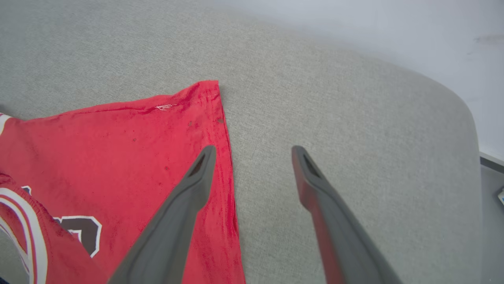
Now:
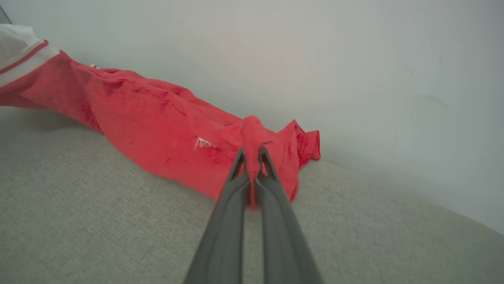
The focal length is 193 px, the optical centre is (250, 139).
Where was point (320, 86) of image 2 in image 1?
out of view
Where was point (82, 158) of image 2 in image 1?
[141, 33]
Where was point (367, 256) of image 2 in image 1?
[337, 81]
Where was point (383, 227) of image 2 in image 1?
[353, 67]
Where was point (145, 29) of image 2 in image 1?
out of view
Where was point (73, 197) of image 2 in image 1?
[146, 55]
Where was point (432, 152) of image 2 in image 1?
[413, 24]
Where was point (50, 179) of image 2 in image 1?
[126, 46]
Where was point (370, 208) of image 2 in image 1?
[346, 57]
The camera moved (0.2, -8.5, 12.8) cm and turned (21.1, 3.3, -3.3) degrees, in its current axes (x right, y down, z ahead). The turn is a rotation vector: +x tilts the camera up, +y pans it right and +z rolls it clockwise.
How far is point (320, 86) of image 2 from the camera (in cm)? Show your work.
In image 1: out of view, so can't triangulate
Depth ~ 32.9 cm
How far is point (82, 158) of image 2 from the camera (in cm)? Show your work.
In image 1: (141, 33)
Lens distortion: small
Corrected for the turn = (141, 33) rotated by (-21.1, -3.3, 3.3) degrees = (144, 106)
Disparity in x = 144 - 82 = 62 px
Pixels from centre = 144 - 250 = -106 px
Depth = (focal length * move right - pixels from centre * move ahead) / disparity = (193 * 0.2 - (-106) * 12.8) / 62 = (38.6 - (-1356.8)) / 62 = 1395.4 / 62 = 22.5 cm
